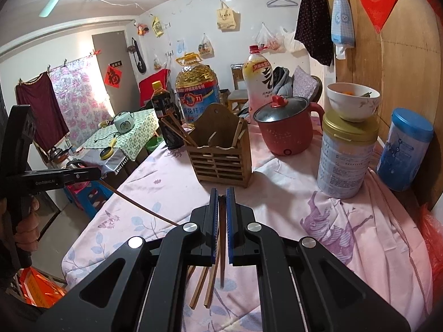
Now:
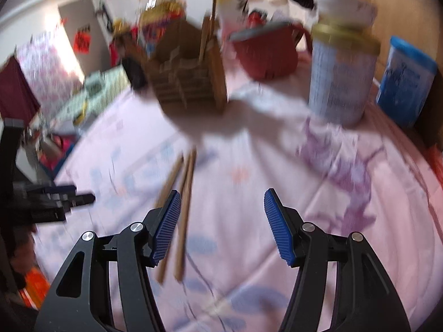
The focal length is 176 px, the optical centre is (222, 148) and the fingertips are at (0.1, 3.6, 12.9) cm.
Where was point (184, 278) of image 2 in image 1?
[211, 306]
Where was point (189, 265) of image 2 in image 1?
[215, 297]
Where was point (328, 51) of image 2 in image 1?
[333, 142]
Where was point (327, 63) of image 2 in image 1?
[332, 150]
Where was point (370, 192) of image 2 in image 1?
[352, 252]
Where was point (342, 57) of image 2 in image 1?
[343, 148]
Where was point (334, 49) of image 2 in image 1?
[338, 142]
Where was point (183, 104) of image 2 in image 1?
[216, 176]
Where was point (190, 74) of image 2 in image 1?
[224, 156]
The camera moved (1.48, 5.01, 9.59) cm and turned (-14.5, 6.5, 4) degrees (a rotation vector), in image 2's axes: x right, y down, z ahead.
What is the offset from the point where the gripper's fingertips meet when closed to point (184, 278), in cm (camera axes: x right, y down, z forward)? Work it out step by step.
In image 1: (211, 306)
Lens distortion: too large to triangulate
Estimated depth ≈ 15.6 cm
Right of the camera ≈ -4.4 cm
Down from the camera ≈ 14.9 cm
From the fingertips = (right, down, depth) - fingertips = (-4.4, 14.9, 15.6) - (0.1, 3.6, 12.9) = (-4.5, 11.3, 2.7) cm
Would closing now pinch that exact spot? no
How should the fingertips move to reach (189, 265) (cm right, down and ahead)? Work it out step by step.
In image 1: (215, 297)
Lens distortion: too large to triangulate
Estimated depth ≈ 16.7 cm
Right of the camera ≈ -3.9 cm
Down from the camera ≈ 13.5 cm
From the fingertips = (right, down, depth) - fingertips = (-3.9, 13.5, 16.7) - (0.1, 3.6, 12.9) = (-4.0, 9.9, 3.8) cm
Would closing now pinch that exact spot? no
